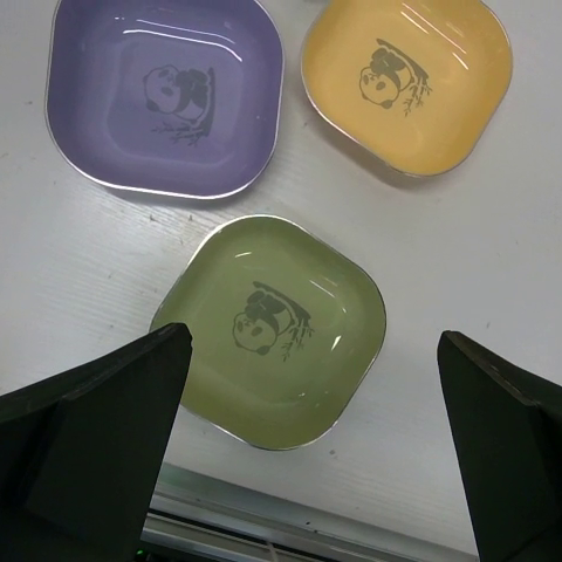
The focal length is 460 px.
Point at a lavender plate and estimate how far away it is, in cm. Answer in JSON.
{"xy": [164, 87], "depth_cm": 32.1}
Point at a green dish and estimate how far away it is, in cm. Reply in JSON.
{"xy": [285, 316], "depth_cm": 34.4}
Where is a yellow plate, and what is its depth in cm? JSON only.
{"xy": [409, 76], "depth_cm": 35.8}
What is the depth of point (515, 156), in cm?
38.1
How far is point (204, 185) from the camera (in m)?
0.317
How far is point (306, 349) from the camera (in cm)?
34.7
